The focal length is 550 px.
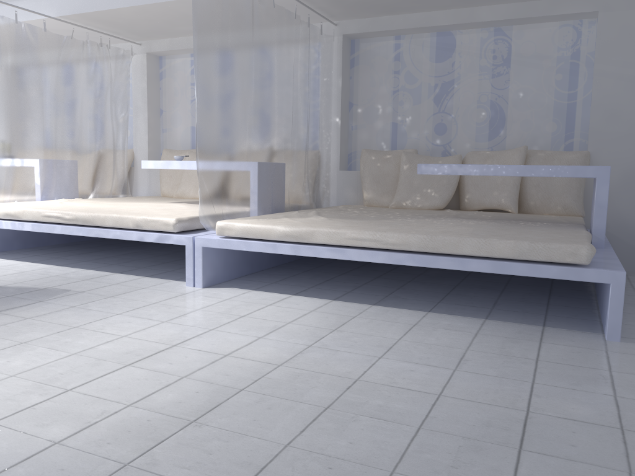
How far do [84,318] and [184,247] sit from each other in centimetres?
235

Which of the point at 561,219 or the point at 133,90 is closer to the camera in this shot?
the point at 561,219

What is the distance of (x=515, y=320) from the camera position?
263cm

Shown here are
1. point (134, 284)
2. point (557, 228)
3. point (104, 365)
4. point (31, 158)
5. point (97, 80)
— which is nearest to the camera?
point (104, 365)

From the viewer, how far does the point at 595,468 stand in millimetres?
1308

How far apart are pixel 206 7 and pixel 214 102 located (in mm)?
525

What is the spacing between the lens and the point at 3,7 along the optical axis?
201 inches

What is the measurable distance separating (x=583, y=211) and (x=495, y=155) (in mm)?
765

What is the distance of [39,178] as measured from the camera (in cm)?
472

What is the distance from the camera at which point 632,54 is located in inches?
154

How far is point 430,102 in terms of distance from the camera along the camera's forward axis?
4746 mm

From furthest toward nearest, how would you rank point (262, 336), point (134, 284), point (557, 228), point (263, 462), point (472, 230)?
point (134, 284) → point (557, 228) → point (472, 230) → point (262, 336) → point (263, 462)

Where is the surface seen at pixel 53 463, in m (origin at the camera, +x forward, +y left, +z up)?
(1.28, 0.62, -0.53)

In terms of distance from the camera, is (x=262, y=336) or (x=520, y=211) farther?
(x=520, y=211)

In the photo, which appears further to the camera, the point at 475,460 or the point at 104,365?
the point at 104,365

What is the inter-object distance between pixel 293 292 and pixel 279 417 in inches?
63.6

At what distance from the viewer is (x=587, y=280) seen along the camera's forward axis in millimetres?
2347

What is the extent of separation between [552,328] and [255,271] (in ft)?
6.39

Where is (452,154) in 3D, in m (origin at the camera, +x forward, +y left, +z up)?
(4.71, -1.16, 0.71)

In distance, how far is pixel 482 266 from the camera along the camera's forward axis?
2527 mm

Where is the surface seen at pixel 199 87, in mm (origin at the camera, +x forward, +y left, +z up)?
(3143, 672, 863)

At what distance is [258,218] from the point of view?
3.33 m

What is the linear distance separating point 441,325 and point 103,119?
4147mm
